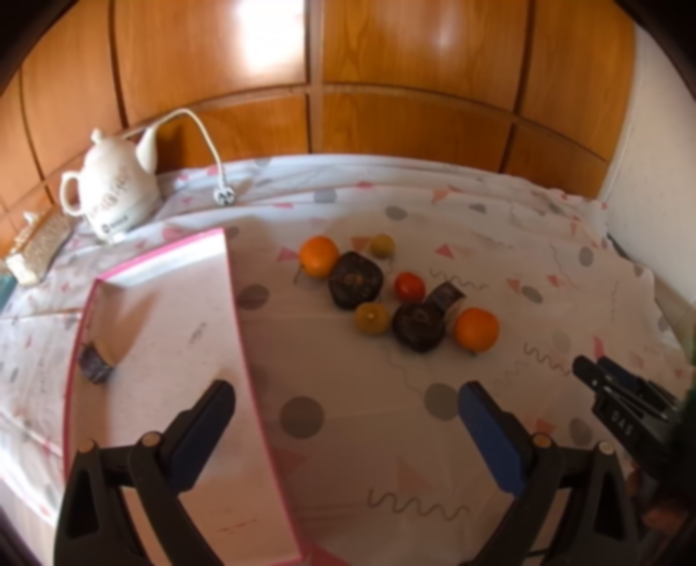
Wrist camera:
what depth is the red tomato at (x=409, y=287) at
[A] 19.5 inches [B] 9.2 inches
B
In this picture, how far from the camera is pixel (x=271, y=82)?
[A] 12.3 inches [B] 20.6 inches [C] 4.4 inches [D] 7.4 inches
A
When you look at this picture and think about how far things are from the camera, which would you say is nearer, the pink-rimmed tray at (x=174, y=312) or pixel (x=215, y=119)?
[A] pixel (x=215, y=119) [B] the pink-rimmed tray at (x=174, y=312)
B
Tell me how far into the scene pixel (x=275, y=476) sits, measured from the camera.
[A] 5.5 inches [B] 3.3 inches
A
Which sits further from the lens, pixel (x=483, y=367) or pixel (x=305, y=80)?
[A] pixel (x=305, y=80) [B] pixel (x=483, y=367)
A
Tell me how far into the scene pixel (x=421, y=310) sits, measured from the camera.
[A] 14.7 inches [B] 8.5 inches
B
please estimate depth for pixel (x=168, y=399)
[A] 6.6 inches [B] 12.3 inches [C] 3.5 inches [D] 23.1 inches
A
